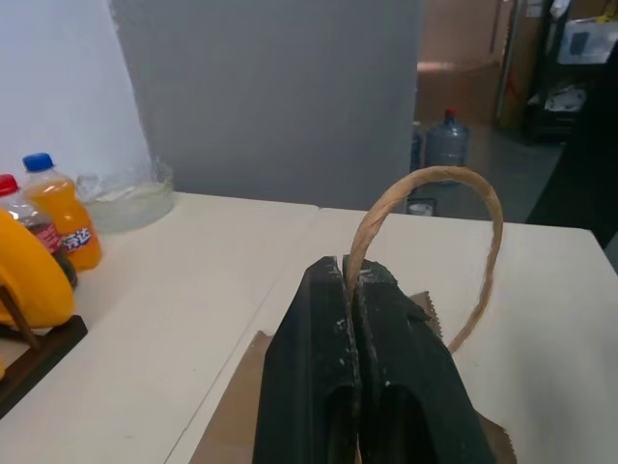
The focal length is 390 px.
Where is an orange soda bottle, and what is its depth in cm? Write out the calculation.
Pixel: (48, 188)
Edge pixels: (26, 156), (99, 261)
Size in pixels = √((99 - 26)² + (261 - 156)²) = 128 px
Physical size ≈ 15.4 cm
Distance = focal length · physical size / size in pixels = 390 · 15.4 / 128 = 46.9 cm
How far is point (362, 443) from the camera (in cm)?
6.4
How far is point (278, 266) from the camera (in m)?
0.490
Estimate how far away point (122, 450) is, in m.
0.290
